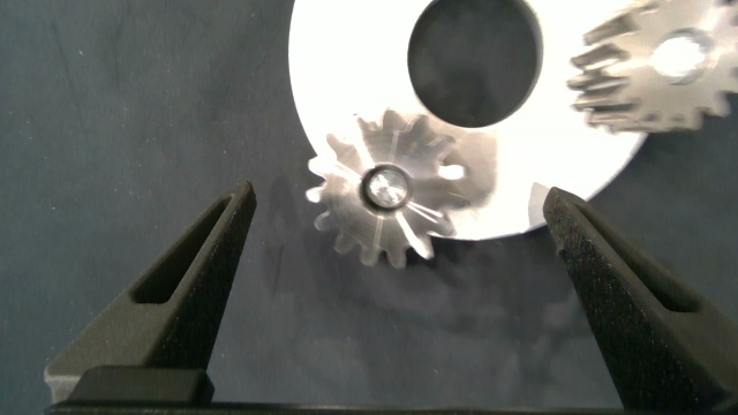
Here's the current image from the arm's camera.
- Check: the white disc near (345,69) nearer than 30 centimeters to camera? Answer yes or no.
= yes
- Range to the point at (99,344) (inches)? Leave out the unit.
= 3
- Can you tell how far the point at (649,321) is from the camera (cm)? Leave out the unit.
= 8
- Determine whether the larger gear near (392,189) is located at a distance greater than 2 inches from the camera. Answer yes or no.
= yes
